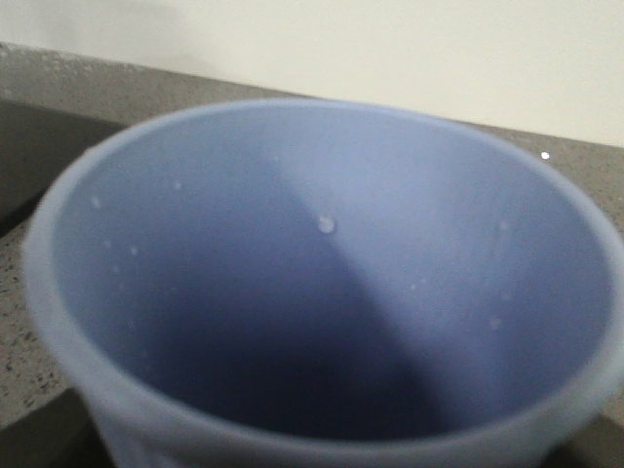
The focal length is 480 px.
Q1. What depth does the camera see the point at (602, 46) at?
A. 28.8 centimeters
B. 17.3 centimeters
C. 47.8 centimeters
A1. A

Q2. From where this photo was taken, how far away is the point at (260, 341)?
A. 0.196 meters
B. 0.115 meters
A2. B

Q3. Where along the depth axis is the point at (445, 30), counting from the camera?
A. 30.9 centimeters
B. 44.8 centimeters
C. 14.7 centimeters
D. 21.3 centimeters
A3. A

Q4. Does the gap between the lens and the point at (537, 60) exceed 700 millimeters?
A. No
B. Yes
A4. A

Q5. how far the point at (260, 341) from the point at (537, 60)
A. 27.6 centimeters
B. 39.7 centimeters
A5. A

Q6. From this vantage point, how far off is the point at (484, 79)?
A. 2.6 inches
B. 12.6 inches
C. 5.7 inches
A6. B

